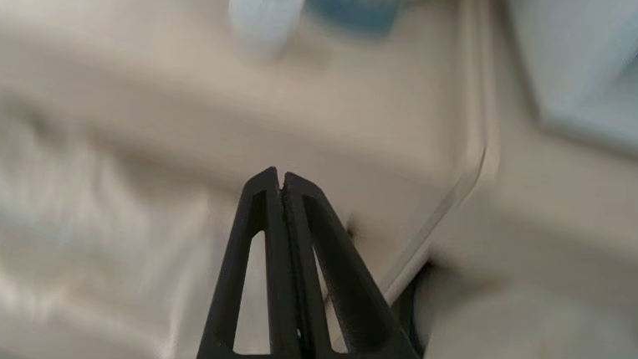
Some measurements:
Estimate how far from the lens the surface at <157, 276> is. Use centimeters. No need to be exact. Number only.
82

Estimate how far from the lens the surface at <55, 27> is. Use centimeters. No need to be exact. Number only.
51

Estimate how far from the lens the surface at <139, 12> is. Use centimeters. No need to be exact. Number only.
56

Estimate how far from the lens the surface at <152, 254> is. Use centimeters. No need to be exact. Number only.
81

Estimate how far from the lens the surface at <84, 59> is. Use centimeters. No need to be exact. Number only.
50

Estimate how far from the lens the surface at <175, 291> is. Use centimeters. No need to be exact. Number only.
82

